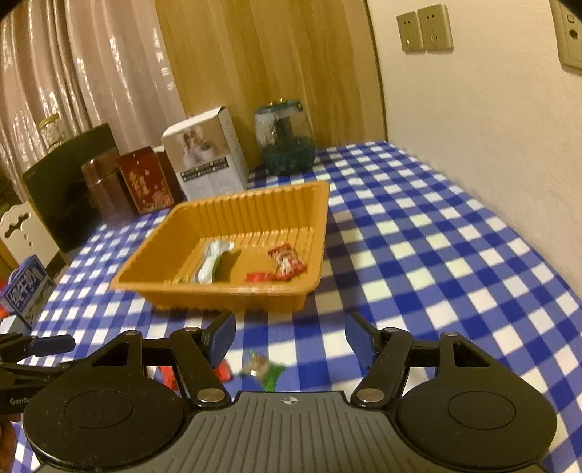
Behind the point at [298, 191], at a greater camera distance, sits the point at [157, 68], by 73 centimetres.
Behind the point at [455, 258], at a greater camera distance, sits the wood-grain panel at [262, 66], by 24 centimetres.
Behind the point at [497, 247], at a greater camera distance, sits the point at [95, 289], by 13 centimetres.
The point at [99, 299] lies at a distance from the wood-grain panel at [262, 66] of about 61 centimetres.
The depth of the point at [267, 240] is 41 centimetres.
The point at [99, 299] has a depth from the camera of 38 centimetres.
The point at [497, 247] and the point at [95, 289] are 66 centimetres apart.
